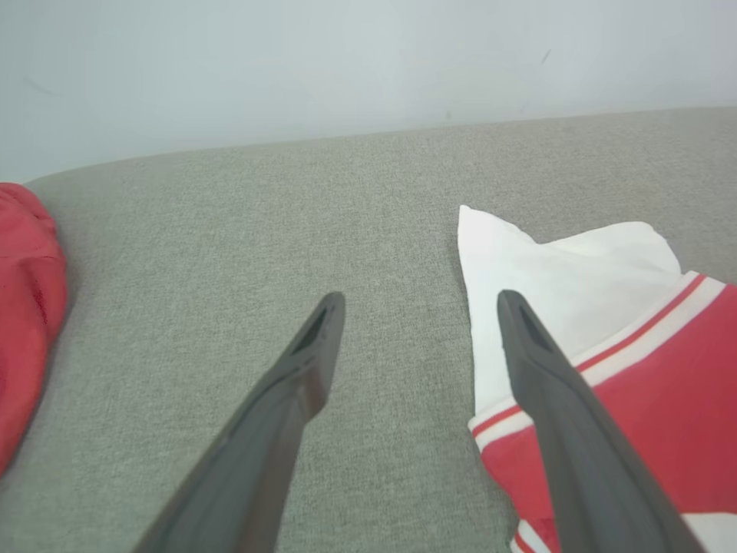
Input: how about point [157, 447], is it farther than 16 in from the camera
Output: no
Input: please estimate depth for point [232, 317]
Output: 224 mm
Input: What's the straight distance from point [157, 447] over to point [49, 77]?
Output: 474 mm
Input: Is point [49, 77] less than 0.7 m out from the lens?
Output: yes
